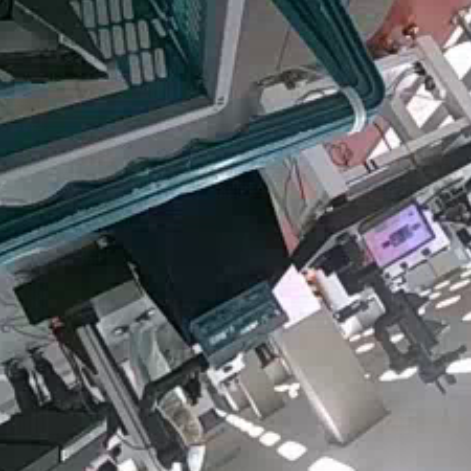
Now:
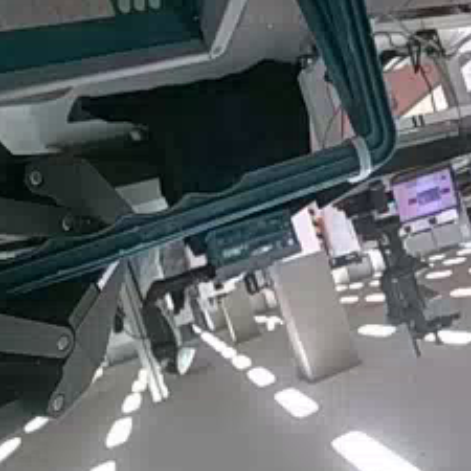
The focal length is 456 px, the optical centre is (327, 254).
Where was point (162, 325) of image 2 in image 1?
[164, 428]
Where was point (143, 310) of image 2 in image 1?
[141, 417]
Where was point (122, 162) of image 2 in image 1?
[93, 271]
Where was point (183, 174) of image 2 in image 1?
[152, 271]
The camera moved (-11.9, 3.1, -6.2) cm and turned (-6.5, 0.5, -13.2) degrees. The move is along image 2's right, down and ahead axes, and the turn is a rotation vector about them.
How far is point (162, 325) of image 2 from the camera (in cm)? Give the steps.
Same point in image 1: (164, 428)
Lens distortion: small
With the camera's turn undone = (164, 428) rotated by (6.5, -0.5, 13.2) degrees = (136, 331)
Parallax in x = 136 − 162 = -26 px
Pixels from centre = 136 − 327 = -191 px
Depth = (focal length × move right − pixels from centre × move ahead) ÷ parallax = (456 × (-11.9) − (-191) × (-6.2)) ÷ (-26) = (-5426.4 − 1184.2) ÷ (-26) = -6610.6 ÷ (-26) = 254.3 cm
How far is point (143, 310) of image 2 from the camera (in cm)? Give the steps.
Same point in image 1: (141, 417)
Lens distortion: small
With the camera's turn undone = (141, 417) rotated by (6.5, -0.5, 13.2) degrees = (116, 316)
Parallax in x = 116 − 143 = -27 px
Pixels from centre = 116 − 327 = -211 px
Depth = (focal length × move right − pixels from centre × move ahead) ÷ parallax = (456 × (-11.9) − (-211) × (-6.2)) ÷ (-27) = (-5426.4 − 1308.2) ÷ (-27) = -6734.6 ÷ (-27) = 249.4 cm
